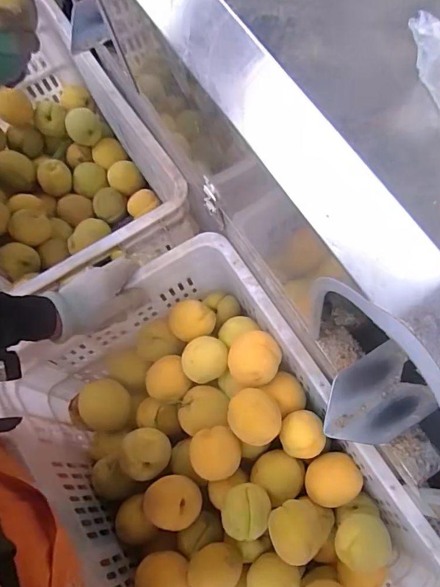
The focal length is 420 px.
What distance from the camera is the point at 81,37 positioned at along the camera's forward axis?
67.3cm

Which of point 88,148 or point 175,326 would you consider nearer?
point 175,326

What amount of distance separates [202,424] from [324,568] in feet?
0.901

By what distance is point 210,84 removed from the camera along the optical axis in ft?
1.117

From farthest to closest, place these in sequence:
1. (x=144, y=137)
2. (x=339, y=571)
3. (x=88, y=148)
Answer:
(x=88, y=148)
(x=144, y=137)
(x=339, y=571)

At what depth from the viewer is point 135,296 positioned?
0.586 metres

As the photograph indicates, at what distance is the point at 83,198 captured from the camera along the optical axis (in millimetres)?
957

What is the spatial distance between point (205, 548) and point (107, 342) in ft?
1.077

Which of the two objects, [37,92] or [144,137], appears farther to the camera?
[37,92]

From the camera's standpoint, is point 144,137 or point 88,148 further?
point 88,148

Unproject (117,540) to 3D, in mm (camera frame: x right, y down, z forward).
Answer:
(-135, 343, 566)

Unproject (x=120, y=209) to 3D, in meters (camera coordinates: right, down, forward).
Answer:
(-0.186, -0.153, 0.935)

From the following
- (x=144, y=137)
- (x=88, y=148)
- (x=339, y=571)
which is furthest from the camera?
(x=88, y=148)

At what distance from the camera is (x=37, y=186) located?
950 mm

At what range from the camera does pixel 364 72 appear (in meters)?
0.283

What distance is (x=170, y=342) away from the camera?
650 millimetres

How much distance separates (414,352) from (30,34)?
0.571 metres

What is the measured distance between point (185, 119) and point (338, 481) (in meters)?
0.792

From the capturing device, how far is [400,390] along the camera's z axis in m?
0.402

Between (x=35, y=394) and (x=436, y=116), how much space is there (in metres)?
0.609

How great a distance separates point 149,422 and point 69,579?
242 millimetres

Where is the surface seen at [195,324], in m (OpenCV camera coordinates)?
(-0.028, 0.054, 0.625)

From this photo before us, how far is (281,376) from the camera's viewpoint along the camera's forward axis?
591mm
